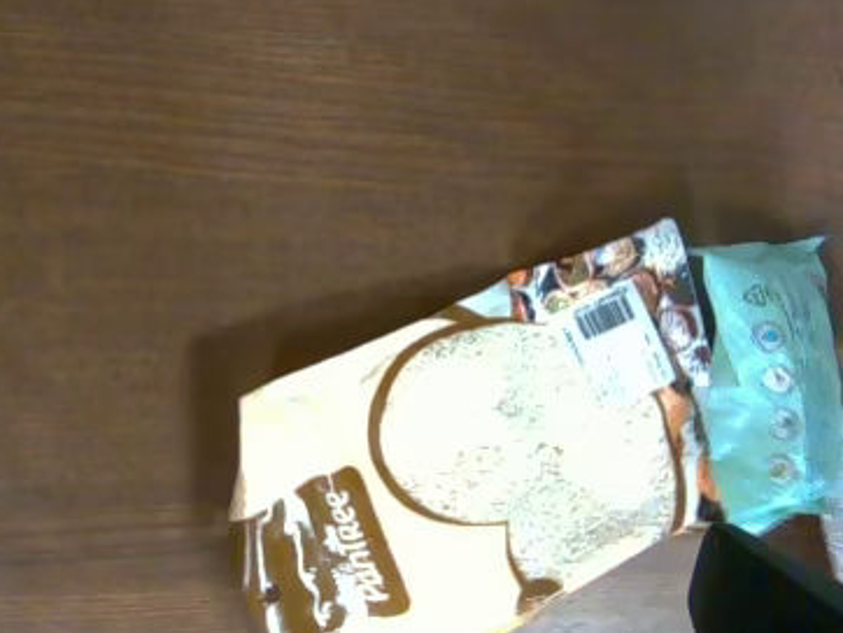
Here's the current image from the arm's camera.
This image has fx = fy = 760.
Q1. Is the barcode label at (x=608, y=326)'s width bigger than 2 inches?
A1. No

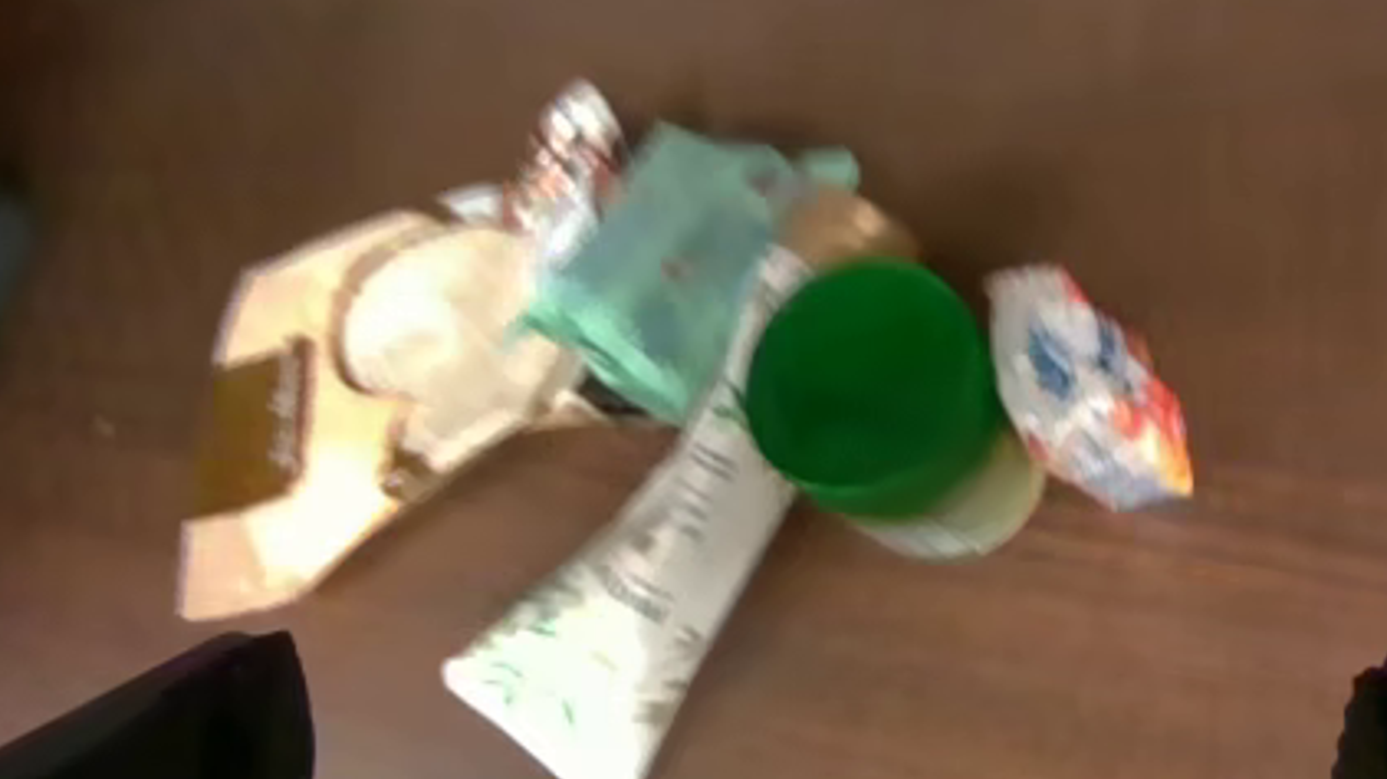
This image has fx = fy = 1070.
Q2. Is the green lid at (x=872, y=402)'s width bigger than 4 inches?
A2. No

